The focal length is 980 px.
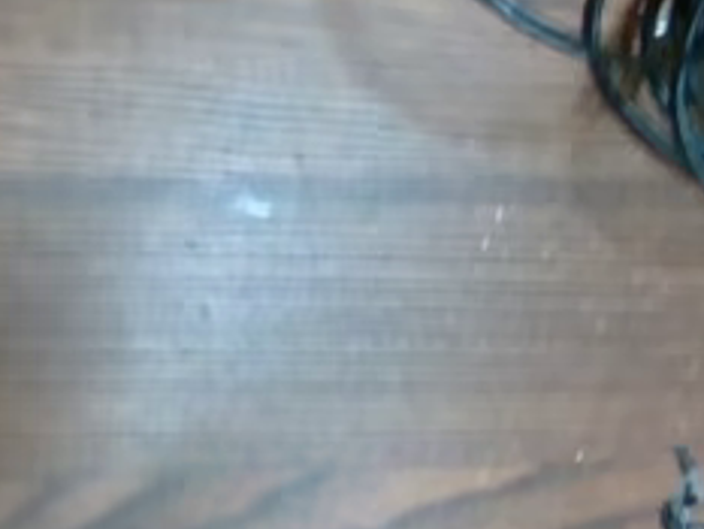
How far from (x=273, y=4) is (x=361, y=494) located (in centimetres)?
15.6

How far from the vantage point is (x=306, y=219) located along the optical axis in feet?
1.019

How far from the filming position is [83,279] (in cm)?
29.1

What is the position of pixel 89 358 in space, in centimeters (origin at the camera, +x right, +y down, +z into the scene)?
(-7.9, 2.8, 29.0)

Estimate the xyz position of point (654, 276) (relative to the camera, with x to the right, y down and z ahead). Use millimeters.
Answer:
(96, 3, 341)

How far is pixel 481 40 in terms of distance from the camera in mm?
331

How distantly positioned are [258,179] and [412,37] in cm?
7.0

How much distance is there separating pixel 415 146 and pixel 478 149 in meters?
0.021

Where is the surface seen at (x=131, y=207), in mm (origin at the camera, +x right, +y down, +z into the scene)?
(-68, -18, 296)

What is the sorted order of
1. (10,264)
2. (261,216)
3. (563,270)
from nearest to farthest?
(10,264) → (261,216) → (563,270)

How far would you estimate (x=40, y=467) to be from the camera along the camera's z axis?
284 millimetres

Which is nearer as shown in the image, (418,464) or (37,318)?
(37,318)

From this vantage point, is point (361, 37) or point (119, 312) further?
point (361, 37)

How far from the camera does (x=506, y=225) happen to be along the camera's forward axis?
328 mm

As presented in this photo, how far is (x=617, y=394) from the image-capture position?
0.335m

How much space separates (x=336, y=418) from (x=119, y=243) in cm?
8.6

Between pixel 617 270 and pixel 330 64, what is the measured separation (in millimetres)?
115

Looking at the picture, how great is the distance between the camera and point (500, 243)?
327 mm

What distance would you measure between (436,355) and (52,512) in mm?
127

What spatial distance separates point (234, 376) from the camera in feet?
0.988

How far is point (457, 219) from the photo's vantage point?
0.324 metres

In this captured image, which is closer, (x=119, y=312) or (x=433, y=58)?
(x=119, y=312)

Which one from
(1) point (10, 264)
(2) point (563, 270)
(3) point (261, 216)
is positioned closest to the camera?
(1) point (10, 264)
